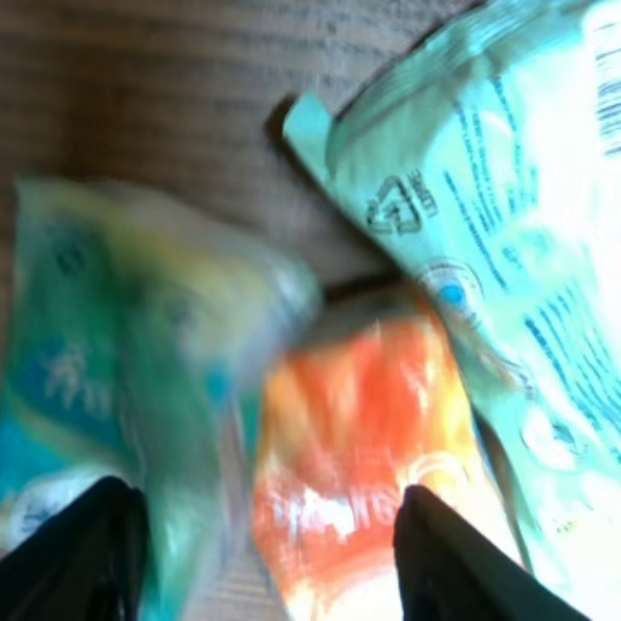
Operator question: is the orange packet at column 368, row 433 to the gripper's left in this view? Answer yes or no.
No.
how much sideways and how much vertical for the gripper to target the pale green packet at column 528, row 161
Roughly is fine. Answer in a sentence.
Shift 46 mm to the right and 54 mm up.
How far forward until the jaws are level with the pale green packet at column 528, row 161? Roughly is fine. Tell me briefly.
26 mm ahead.
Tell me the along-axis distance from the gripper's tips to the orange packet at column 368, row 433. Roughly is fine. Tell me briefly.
Approximately 15 mm.
